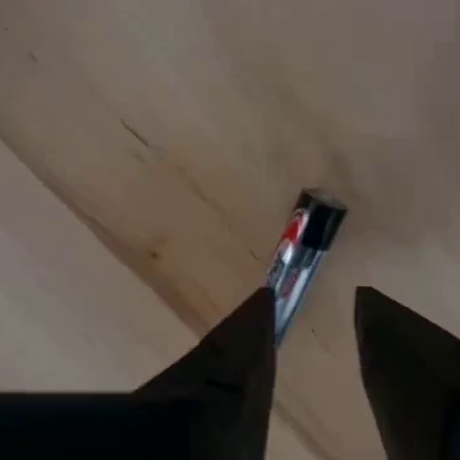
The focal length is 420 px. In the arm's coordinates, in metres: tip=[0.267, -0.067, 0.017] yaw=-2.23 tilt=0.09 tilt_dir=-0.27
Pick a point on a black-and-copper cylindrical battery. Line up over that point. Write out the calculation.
Black-and-copper cylindrical battery: at (306, 240)
Spot straight below the gripper: (310, 288)
Error right in the image ≈ -0.002 m
Error up in the image ≈ 0.015 m
Image right, in the arm's axes = (cos(yaw), sin(yaw)) = (cos(-2.23), sin(-2.23)) = (-0.612, -0.790)
Image up, in the arm's axes = (-sin(yaw), cos(yaw)) = (0.790, -0.612)
Move = error right * image right + error up * image up = -0.002 * (-0.612, -0.790) + 0.015 * (0.790, -0.612) = (0.013, -0.008) m
Goal = tip + move = (0.267, -0.067) + (0.013, -0.008) = (0.280, -0.075) m
Distance to move = sqrt(0.013^2 + (-0.008)^2) = 0.015 m
Lined up before the move (within 0.02 m)? 0.015 < 0.02, so yes
